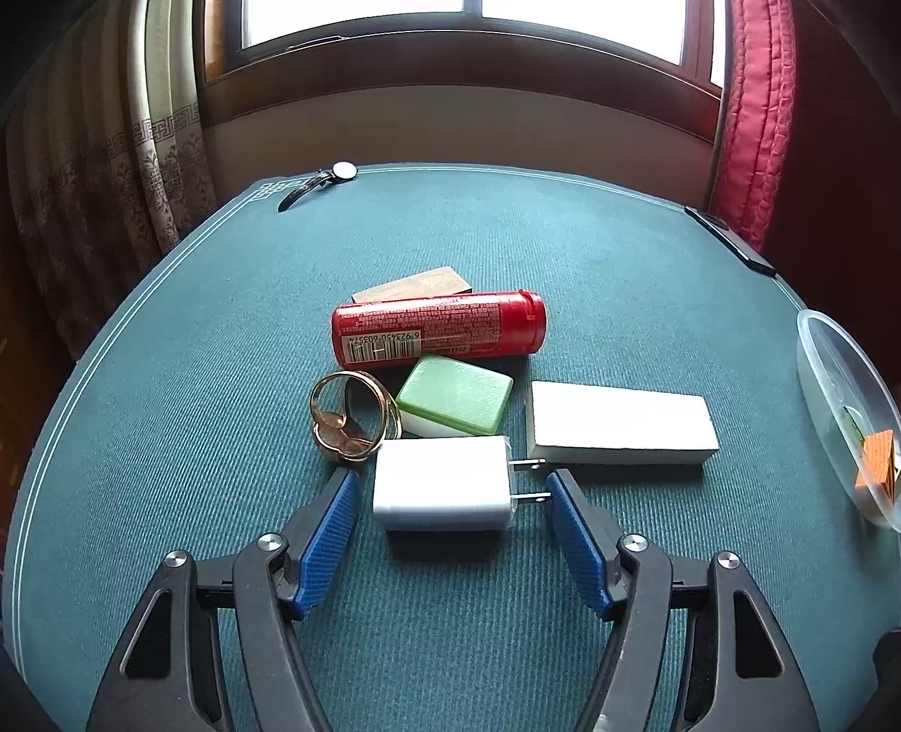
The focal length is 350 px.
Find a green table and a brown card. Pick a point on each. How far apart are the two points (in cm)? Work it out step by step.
Green table: pixel (169, 428), depth ≈ 13.4 cm
Brown card: pixel (414, 284), depth ≈ 18.2 cm
Difference across the image ≈ 14.7 cm
Depth difference = 18.2 - 13.4 = 4.8 cm
Straight-line distance = √(difference across the image² + depth difference²) = √(14.7² + 4.8²) = 15.5 cm
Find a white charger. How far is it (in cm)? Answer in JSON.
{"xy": [442, 491], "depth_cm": 10.2}
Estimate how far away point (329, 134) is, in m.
0.492
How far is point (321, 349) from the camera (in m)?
0.169
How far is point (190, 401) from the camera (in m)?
0.145
